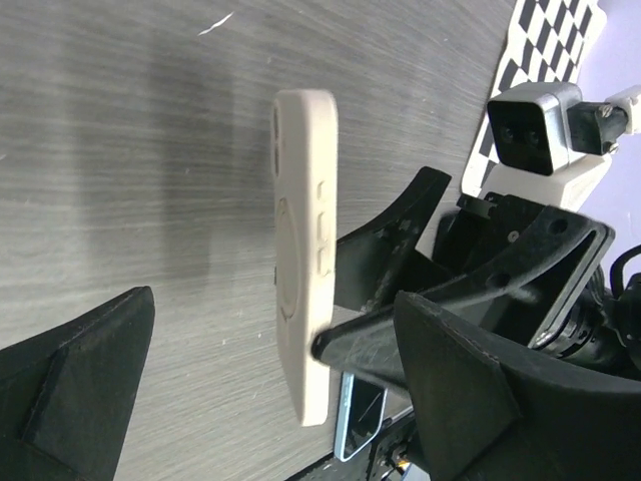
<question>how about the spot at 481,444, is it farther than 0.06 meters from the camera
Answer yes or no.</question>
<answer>Yes</answer>
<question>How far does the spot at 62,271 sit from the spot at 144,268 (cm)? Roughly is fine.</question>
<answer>About 4 centimeters</answer>
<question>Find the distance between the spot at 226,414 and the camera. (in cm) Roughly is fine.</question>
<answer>About 33 centimeters</answer>
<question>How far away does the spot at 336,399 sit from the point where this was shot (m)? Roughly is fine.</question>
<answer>About 0.45 meters</answer>
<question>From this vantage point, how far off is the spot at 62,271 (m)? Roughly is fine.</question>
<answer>About 0.20 meters</answer>
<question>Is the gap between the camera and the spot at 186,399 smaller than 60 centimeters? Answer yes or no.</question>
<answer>Yes</answer>
